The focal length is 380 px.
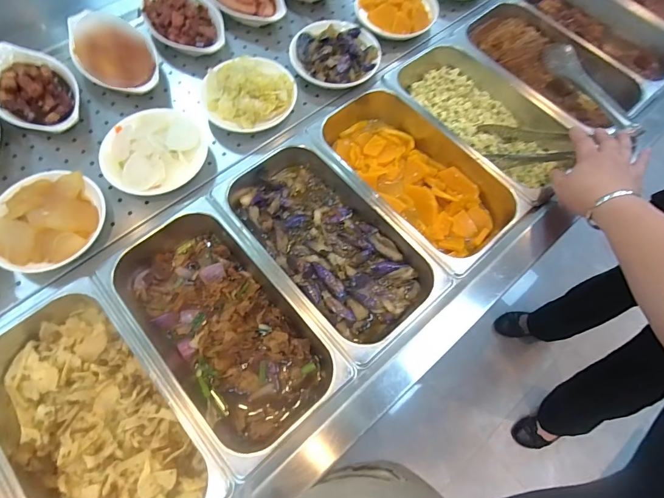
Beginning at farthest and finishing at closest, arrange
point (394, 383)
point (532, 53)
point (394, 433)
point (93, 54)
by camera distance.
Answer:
1. point (394, 433)
2. point (532, 53)
3. point (93, 54)
4. point (394, 383)

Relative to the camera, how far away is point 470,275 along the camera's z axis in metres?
0.512

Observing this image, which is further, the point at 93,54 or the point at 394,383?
the point at 93,54

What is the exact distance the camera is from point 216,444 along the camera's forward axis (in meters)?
0.422

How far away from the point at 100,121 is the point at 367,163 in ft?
1.381

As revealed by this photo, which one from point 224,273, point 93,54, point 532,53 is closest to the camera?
point 224,273

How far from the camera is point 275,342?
19.95 inches

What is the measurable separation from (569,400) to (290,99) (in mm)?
1224

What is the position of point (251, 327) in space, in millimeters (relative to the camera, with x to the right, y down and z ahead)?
(-108, 105, 516)

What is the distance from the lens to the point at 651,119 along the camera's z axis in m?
0.630

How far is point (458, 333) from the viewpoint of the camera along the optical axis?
0.487 m

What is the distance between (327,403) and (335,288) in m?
0.149

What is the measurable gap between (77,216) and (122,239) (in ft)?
0.196

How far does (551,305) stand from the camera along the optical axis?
134.1 centimetres

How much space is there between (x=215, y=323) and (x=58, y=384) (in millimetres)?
189

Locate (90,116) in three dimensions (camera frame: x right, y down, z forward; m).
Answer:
(-0.373, -0.205, 0.593)

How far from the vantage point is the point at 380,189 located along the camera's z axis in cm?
62.3

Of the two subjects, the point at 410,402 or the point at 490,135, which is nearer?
the point at 490,135

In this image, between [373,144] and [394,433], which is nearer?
[373,144]

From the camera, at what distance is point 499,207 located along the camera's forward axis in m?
0.610

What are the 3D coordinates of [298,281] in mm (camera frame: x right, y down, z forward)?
(-47, 46, 538)

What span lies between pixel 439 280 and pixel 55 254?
1.621 feet

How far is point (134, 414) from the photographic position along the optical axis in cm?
46.2
